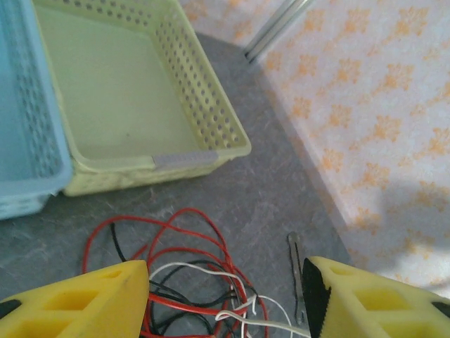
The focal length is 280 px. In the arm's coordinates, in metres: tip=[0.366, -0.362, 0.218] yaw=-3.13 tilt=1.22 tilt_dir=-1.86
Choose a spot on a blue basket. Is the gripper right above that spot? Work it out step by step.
Blue basket: at (35, 158)
Spot straight below the gripper: (69, 334)
Offset right in the picture ≈ -0.077 m
Offset up in the picture ≈ 0.129 m
Picture right, in the arm's axes = (cos(yaw), sin(yaw)) = (cos(-3.13), sin(-3.13)) = (-1.000, -0.012)
Picture up, in the arm's axes = (-sin(yaw), cos(yaw)) = (0.012, -1.000)
Move = offset right * picture right + offset up * picture up = -0.077 * (-1.000, -0.012) + 0.129 * (0.012, -1.000) = (0.079, -0.128) m
New position = tip + move = (0.366, -0.362) + (0.079, -0.128) = (0.445, -0.490) m
Length of the move = sqrt(0.079^2 + (-0.128)^2) = 0.150 m
Lined up (within 0.02 m)? 0.150 >= 0.02, so no
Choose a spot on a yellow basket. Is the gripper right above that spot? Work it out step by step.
Yellow basket: at (149, 115)
Spot straight below the gripper: (69, 334)
Offset right in the picture ≈ 0.016 m
Offset up in the picture ≈ 0.261 m
Picture right, in the arm's axes = (cos(yaw), sin(yaw)) = (cos(-3.13), sin(-3.13)) = (-1.000, -0.012)
Picture up, in the arm's axes = (-sin(yaw), cos(yaw)) = (0.012, -1.000)
Move = offset right * picture right + offset up * picture up = 0.016 * (-1.000, -0.012) + 0.261 * (0.012, -1.000) = (-0.013, -0.261) m
New position = tip + move = (0.366, -0.362) + (-0.013, -0.261) = (0.353, -0.623) m
Length of the move = sqrt((-0.013)^2 + (-0.261)^2) = 0.261 m
Lined up (within 0.02 m)? 0.261 >= 0.02, so no
